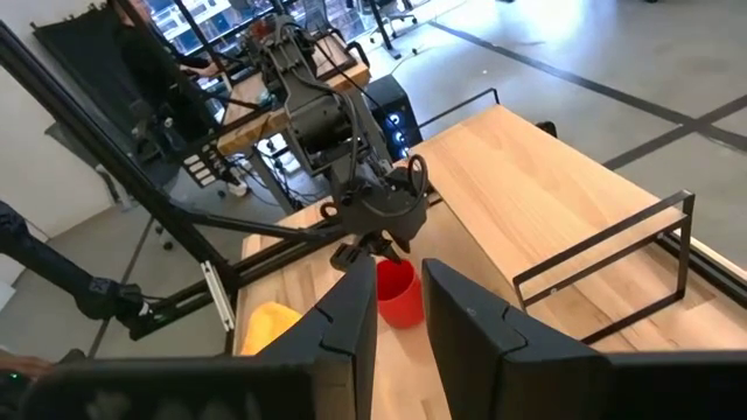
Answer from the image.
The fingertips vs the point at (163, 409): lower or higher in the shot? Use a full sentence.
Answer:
In the shot, the fingertips appear higher than the point at (163, 409).
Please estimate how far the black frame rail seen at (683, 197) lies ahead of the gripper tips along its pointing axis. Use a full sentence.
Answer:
Projected onto the approach axis, the distance from the fingertips to the black frame rail seen at (683, 197) comes to 0.269 metres.
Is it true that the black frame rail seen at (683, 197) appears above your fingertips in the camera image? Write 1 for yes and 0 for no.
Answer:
1.
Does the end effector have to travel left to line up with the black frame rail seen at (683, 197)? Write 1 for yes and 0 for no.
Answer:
0
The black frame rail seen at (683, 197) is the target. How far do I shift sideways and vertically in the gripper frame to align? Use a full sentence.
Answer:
The alignment correction needed for the black frame rail seen at (683, 197) in gripper coordinates is 0.308 metres to the right and 0.069 metres down.
